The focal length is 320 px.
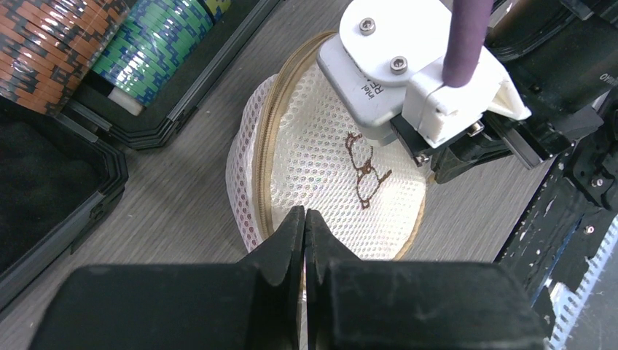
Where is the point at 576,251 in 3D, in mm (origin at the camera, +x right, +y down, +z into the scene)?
(304, 84, 353)

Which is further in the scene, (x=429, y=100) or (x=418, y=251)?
(x=418, y=251)

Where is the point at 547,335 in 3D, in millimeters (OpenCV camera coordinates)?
(258, 171, 337)

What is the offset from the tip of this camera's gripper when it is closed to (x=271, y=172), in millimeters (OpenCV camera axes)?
(-17, -20, 15)

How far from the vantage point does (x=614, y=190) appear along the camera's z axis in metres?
0.362

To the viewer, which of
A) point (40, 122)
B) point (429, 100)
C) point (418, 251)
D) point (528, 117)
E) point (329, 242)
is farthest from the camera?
point (418, 251)

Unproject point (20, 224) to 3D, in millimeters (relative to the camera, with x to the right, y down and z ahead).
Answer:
(-141, 24, 153)

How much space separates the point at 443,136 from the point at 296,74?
0.102 meters

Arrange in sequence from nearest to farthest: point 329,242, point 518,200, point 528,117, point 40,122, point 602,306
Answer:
point 329,242, point 528,117, point 40,122, point 518,200, point 602,306

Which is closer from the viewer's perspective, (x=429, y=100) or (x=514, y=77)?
(x=429, y=100)

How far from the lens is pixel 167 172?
237 millimetres

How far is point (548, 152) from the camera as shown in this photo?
0.401 feet

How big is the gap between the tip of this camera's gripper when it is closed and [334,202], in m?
0.052

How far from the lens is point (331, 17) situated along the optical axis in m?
0.280

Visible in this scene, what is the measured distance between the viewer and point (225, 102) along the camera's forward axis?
0.824 ft

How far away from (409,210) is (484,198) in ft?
0.435

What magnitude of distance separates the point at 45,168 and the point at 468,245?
1.131 ft

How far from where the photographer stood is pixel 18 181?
163 millimetres

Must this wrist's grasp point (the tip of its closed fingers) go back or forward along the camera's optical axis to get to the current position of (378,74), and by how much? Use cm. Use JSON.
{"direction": "back", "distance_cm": 5.0}

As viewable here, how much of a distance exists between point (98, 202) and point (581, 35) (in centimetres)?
22.6

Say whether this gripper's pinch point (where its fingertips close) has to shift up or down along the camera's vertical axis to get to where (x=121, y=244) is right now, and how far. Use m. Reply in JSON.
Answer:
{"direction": "down", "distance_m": 0.031}

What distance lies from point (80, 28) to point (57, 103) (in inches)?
1.49

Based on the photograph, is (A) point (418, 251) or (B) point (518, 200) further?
(B) point (518, 200)

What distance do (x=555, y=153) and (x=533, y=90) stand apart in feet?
0.101

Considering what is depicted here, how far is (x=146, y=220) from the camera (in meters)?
0.233

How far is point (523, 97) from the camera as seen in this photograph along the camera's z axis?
12.9cm

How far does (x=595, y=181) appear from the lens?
0.353m
